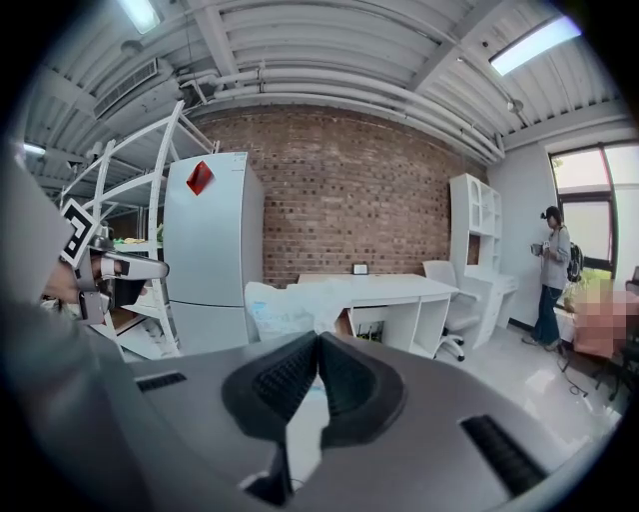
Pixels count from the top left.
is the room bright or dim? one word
Bright

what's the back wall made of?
The back wall is brown brick.

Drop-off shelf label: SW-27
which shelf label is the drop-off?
The drop-off shelf label is SW-27.

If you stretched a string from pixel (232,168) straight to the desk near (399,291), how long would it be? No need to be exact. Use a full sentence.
The distance separating pixel (232,168) and the desk near (399,291) is roughly 1280 millimetres.

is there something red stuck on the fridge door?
Yes, there is.

